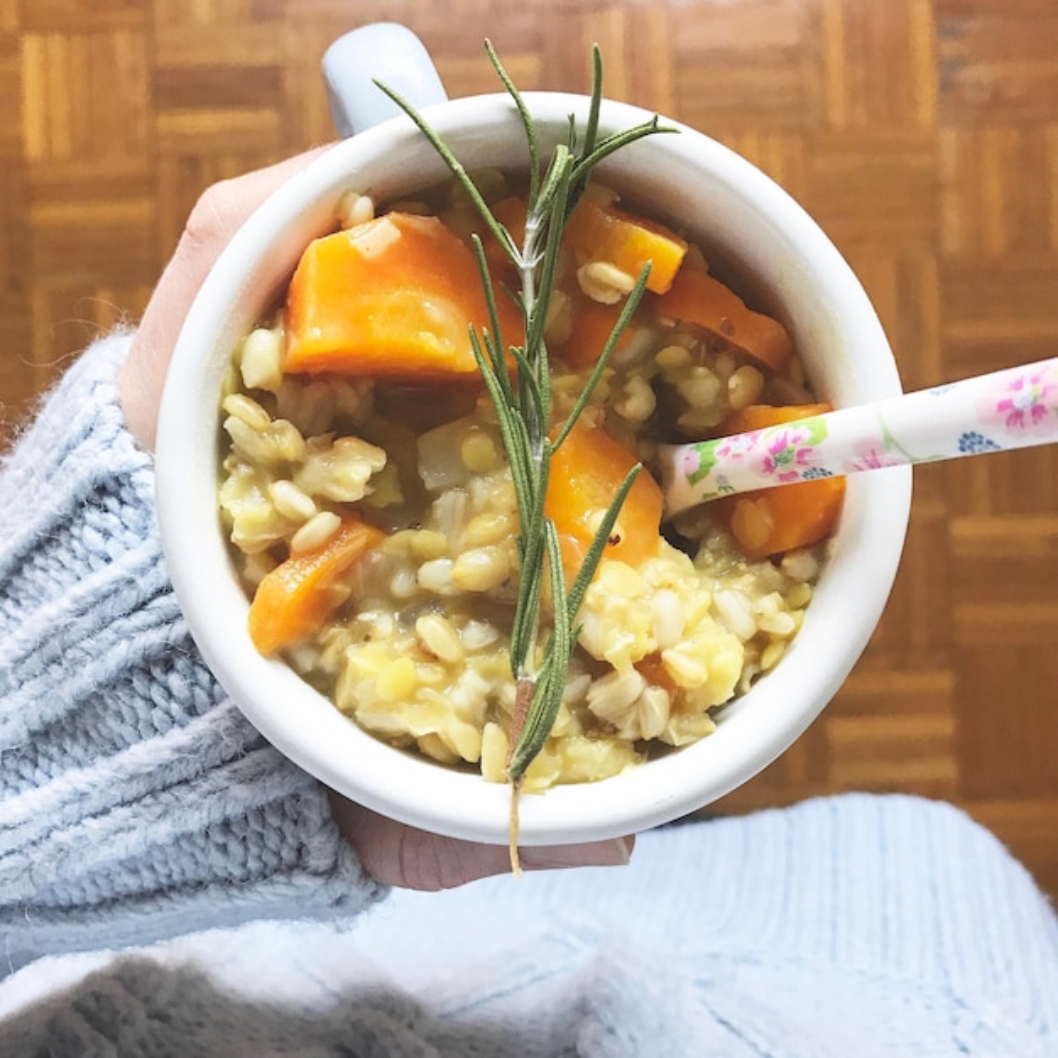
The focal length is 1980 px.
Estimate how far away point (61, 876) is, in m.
0.334
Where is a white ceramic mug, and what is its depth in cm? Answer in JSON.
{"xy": [732, 242], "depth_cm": 28.6}
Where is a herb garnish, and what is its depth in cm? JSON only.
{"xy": [534, 406], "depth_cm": 27.2}
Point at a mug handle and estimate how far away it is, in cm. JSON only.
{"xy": [374, 66], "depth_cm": 29.7}
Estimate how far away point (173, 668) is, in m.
0.315
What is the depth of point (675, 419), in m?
0.295
